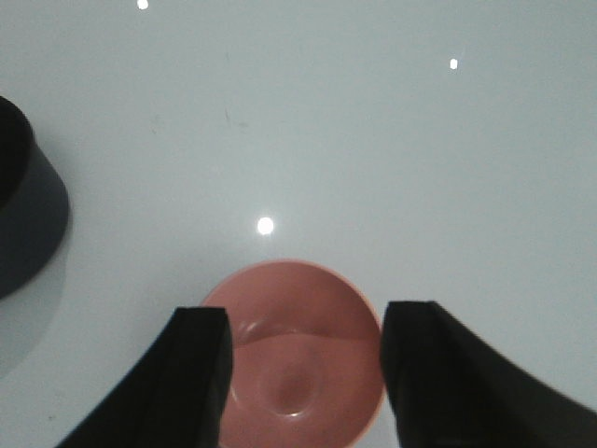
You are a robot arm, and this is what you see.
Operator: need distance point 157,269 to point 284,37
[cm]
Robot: 31.7 cm
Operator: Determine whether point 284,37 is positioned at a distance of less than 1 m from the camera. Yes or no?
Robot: yes
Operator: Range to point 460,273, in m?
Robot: 0.388 m
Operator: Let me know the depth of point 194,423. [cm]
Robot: 7.3 cm
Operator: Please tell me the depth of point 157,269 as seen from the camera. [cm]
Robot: 38.7 cm
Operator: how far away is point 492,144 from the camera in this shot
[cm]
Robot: 46.4 cm
